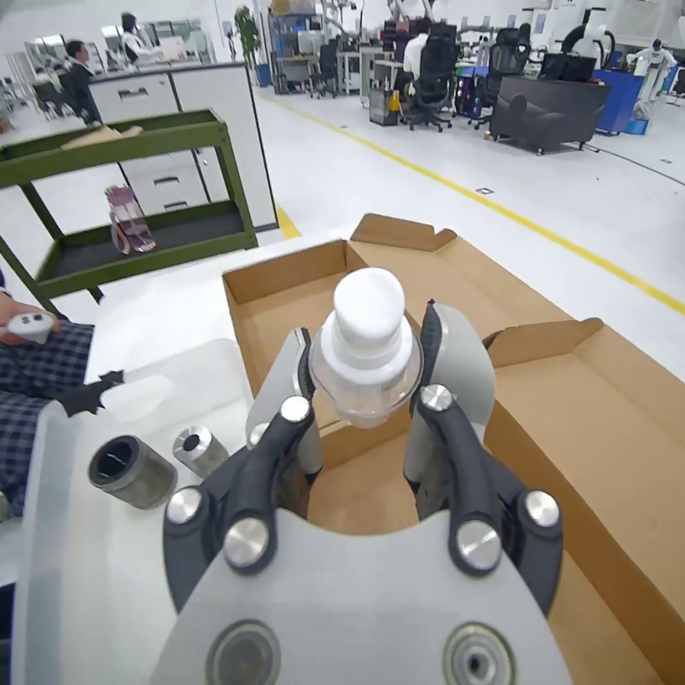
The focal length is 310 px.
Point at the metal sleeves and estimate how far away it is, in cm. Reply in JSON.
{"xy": [131, 471], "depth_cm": 27.7}
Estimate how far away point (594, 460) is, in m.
0.28
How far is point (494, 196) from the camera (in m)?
2.39
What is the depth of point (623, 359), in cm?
40.3
